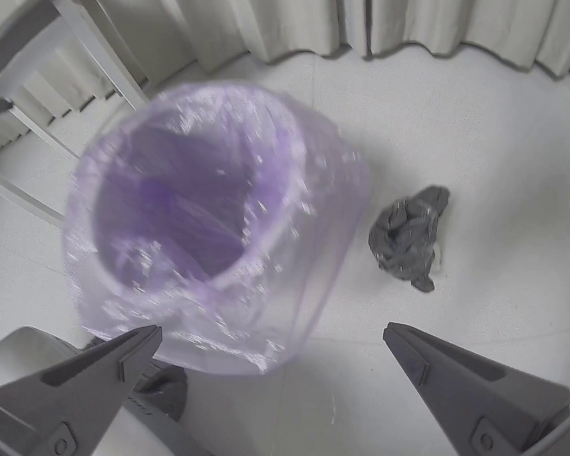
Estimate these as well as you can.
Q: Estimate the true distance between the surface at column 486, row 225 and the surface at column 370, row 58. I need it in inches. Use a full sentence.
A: A straight line from the surface at column 486, row 225 to the surface at column 370, row 58 would be 20.7 inches long.
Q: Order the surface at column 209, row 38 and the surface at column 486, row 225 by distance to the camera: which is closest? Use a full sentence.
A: Looking at the surface at column 209, row 38 and the surface at column 486, row 225, what sits nearer the lens is the surface at column 486, row 225.
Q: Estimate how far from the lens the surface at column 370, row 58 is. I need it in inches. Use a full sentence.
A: The camera depth at the surface at column 370, row 58 is 21.9 inches.
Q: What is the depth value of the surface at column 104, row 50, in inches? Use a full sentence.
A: Along the camera's viewing axis, the surface at column 104, row 50 is 10.6 inches out.
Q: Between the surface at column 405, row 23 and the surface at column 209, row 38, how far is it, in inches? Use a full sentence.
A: Measured point to point, the surface at column 209, row 38 and the surface at column 405, row 23 are 22.3 inches apart.
